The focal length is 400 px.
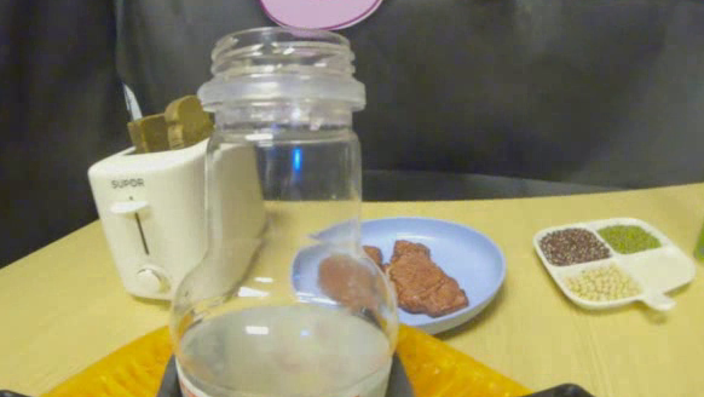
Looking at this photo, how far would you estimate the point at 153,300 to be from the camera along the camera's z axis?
425 millimetres

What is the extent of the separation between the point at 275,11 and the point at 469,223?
67.3cm

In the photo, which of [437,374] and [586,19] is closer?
[437,374]

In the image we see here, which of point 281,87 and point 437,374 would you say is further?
point 437,374

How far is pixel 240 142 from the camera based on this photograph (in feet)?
0.295

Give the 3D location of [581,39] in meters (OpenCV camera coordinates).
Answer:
(0.445, -0.321, 0.599)

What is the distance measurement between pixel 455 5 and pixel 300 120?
727 millimetres

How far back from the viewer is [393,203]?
0.647 metres

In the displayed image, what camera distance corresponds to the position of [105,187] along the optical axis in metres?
0.366

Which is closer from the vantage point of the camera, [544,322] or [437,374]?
[437,374]

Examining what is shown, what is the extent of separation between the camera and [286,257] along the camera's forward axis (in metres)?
0.093

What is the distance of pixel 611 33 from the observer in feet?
1.865

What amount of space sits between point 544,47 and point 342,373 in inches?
29.55

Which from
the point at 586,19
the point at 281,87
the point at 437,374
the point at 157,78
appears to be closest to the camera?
the point at 281,87

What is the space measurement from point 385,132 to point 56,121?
0.799m

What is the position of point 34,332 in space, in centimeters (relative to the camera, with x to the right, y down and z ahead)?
(-38.1, 20.7, 35.1)

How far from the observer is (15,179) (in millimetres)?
666

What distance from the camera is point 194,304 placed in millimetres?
93

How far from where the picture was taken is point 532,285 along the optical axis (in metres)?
0.381

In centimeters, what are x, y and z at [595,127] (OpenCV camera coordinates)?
(48.0, -14.1, 65.7)

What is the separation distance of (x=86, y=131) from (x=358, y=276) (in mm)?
1045

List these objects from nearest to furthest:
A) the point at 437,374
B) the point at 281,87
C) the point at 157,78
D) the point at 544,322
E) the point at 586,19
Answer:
the point at 281,87 → the point at 437,374 → the point at 544,322 → the point at 586,19 → the point at 157,78

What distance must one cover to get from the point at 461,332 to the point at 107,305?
1.346 feet
